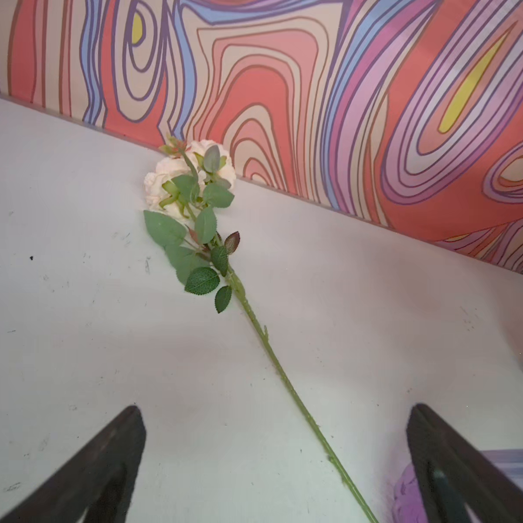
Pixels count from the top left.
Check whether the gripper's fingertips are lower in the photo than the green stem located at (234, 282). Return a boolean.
true
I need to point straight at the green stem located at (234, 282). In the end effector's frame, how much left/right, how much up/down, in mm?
43mm left, 82mm down
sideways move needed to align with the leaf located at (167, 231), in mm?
123mm left
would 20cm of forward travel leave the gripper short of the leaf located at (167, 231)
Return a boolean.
true
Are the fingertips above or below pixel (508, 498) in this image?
above
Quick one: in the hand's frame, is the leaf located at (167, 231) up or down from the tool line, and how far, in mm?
39mm down
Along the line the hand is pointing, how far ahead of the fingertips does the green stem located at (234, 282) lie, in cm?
approx. 22.0cm
